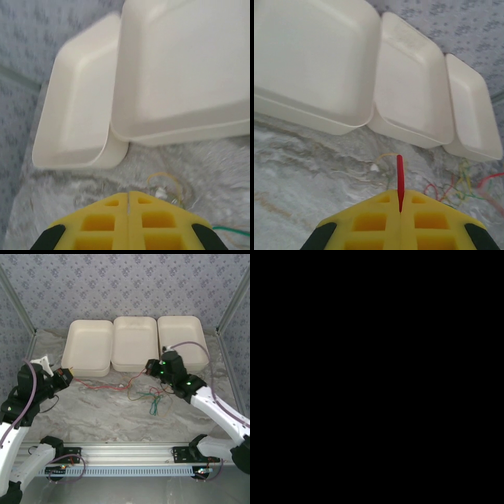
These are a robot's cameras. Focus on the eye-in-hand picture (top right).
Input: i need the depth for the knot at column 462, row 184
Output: Looks like 60.6 centimeters.
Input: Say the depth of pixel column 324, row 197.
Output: The depth is 37.5 centimeters.
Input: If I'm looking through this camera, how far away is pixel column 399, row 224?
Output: I'd estimate 6.3 centimeters.
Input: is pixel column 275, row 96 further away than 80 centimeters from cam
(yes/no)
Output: No.
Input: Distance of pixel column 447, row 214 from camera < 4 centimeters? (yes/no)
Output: No.
